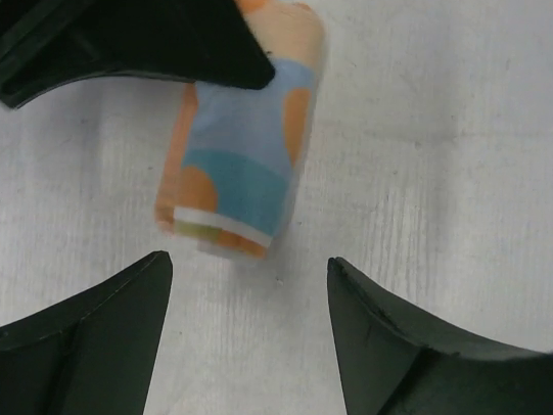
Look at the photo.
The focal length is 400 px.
How far from the camera would you say the spot at pixel (x=465, y=167) is?
=> 0.238 metres.
Determine the distance from the spot at pixel (x=377, y=135) to the spot at pixel (x=465, y=167).
=> 0.054 metres.
Tell me how far into the scene the spot at pixel (x=377, y=135) sits, measured from the camera.
=> 0.242 metres.
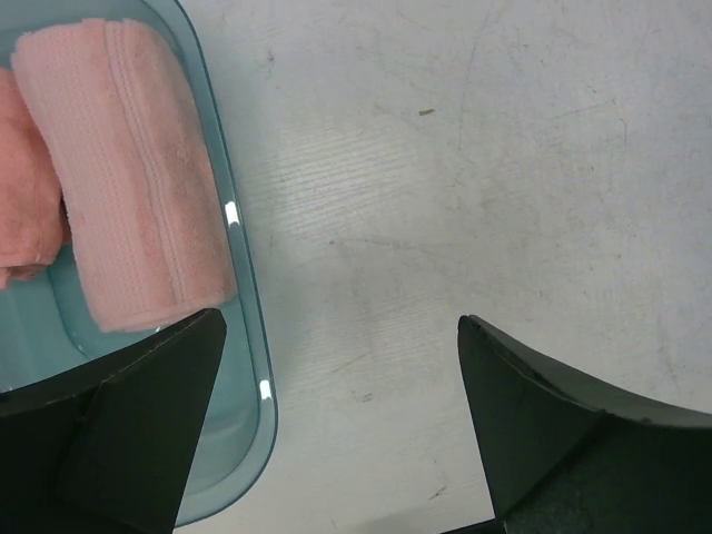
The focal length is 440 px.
How far from the camera would you say the spot at pixel (x=187, y=419) is?
=> 0.121 metres.
Determine the distance from the spot at pixel (x=187, y=419) to the spot at pixel (x=37, y=398).
=> 0.050 metres.
Tell me how far into the scene the spot at pixel (x=458, y=137) sits, measured from the camera.
=> 0.337 metres.
